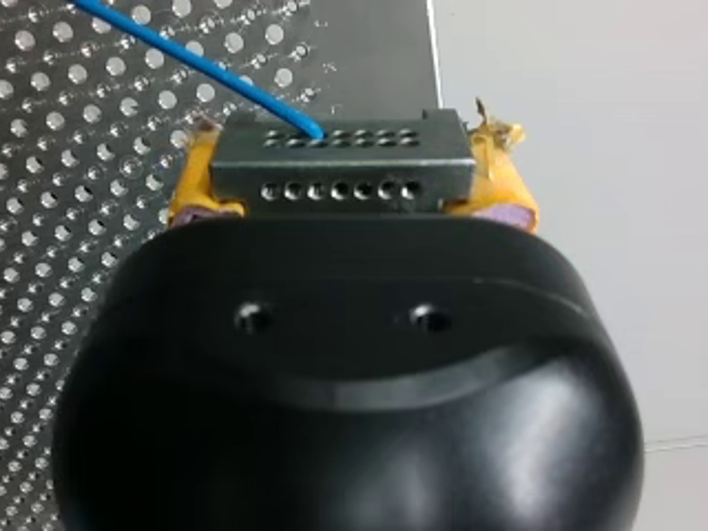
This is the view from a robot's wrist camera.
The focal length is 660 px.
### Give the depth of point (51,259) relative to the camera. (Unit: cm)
roughly 37.5 cm

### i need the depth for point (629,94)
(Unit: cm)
roughly 34.2 cm

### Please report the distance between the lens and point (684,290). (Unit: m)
roughly 0.396 m

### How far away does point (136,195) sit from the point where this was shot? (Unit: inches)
roughly 14.1 in

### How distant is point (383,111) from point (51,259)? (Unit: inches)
roughly 8.1 in

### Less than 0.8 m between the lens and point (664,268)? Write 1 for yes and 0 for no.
1

